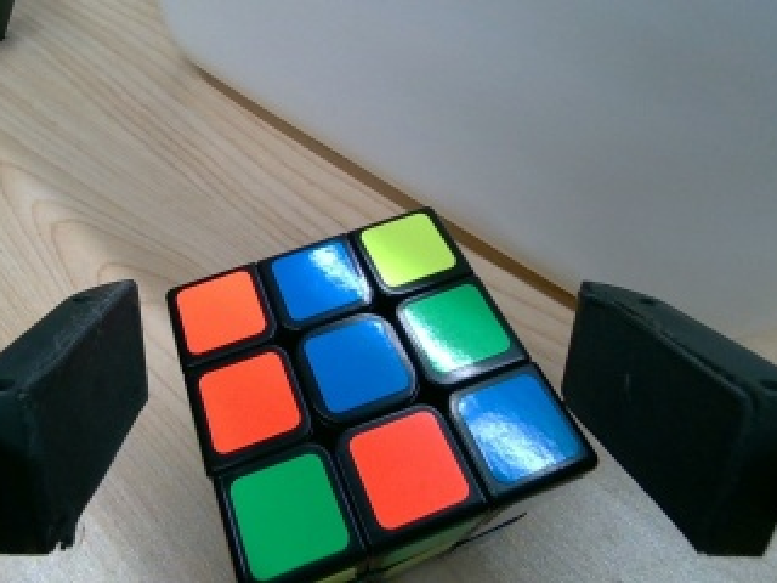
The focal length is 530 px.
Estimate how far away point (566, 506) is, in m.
0.13
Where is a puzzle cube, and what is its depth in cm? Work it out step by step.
Location: (370, 402)
Edges: (202, 457), (525, 354)
Size in the image = sqrt((525 - 202)^2 + (457 - 354)^2) = 339 px
Actual size: about 5.5 cm
Depth = focal length * actual size / size in the image = 530 * 5.5 / 339 = 8.6 cm
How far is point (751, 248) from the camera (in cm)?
10.4
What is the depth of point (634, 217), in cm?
11.5
